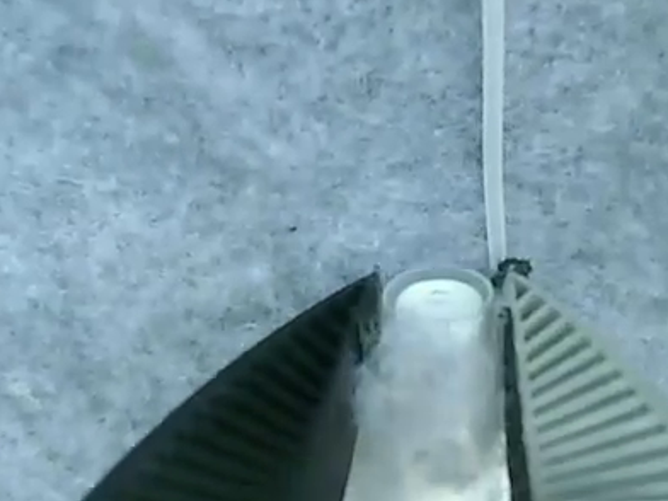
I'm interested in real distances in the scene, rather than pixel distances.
pixel (72, 111) distance from pixel (242, 207):
1 inch
depth to the white tube at (489, 86):
4 inches
depth at pixel (651, 309):
5 inches
the white tube at (489, 86) ↔ pixel (535, 236) distance:
1 inch
3D dist pixel (57, 477) to pixel (651, 309):
5 inches
farther target (pixel (57, 477), pixel (508, 161)):
pixel (57, 477)
